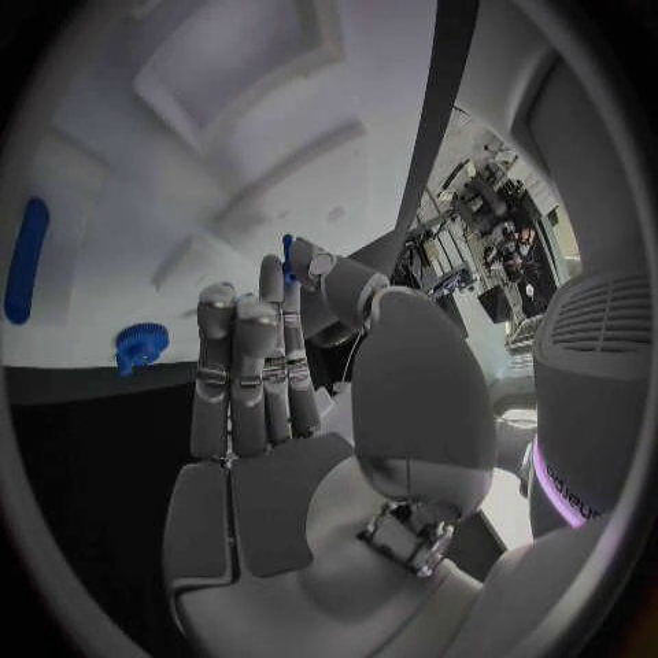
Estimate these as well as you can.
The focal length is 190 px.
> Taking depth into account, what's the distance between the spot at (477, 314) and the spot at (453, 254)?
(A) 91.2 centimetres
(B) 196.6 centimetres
A
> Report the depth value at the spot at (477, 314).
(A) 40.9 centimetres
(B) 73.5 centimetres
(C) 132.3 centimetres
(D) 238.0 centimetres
D
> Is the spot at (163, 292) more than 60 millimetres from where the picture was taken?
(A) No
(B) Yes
B
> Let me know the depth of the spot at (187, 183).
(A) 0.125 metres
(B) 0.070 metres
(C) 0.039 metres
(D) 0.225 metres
B
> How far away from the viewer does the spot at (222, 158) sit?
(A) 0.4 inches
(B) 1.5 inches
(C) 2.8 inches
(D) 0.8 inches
C
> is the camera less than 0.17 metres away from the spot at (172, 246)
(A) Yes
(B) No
A
